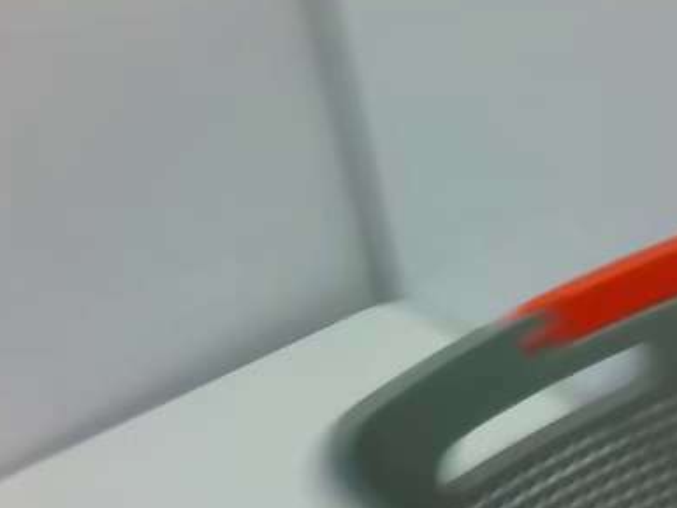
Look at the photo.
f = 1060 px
The point at <153, 320> sits 764 millimetres from the camera.
The point at <145, 0> sits 685 millimetres from the camera.
The point at <241, 213> sits 773 millimetres from the camera.
The point at <438, 222> sits 712 millimetres from the camera.
The point at <368, 7> sits 671 millimetres from the camera.
The point at <134, 34> sits 688 millimetres from the camera.
A straight line from the point at <368, 7> to the point at <438, 222> would be 146 millimetres long.
The z-distance from the camera to the point at <512, 188> is 629 millimetres.
